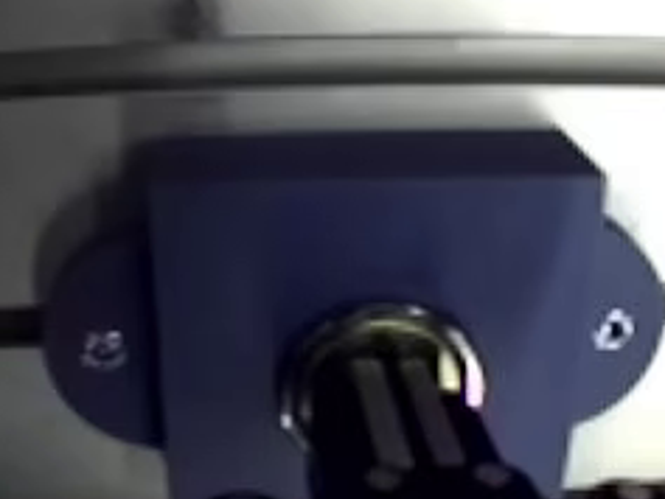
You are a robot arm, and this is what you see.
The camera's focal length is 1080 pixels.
Operator: How far is the housing at 276,253 away from the spot at pixel 565,116, in centimetres?
Robot: 6.1 centimeters
Operator: What's the camera depth reading for the housing at 276,253, in centimetres?
Robot: 17.4 centimeters
Operator: Between the bearing at 318,363 and the spot at pixel 447,208, what's the distance, in centimetres?
Robot: 3.3 centimeters
Operator: Please tell me the depth of the bearing at 318,363 as seen from the camera. (Unit: centimetres)
Robot: 17.7 centimeters
Operator: Compute the depth of the spot at pixel 447,208 in camera coordinates. (Unit: centimetres)
Robot: 17.4 centimeters
